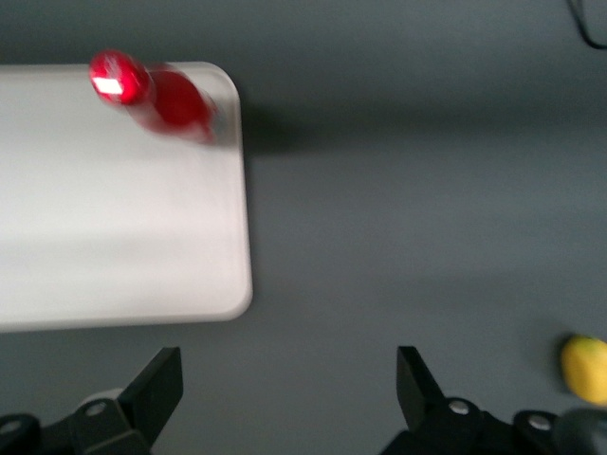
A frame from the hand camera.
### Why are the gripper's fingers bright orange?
They aren't orange; they're black.

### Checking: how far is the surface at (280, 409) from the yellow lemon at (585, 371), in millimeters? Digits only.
350

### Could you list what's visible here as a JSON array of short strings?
["white tray", "red object with a shiny rounded end", "yellow rounded object", "black gripper fingers", "grey surface", "black cable"]

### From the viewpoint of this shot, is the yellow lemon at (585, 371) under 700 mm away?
Yes.

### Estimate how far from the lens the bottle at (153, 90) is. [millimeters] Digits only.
223

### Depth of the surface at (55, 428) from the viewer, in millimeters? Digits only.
97

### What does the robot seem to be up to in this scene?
It seems to be moving objects on or off a tray, though a single photo doesn't show which.

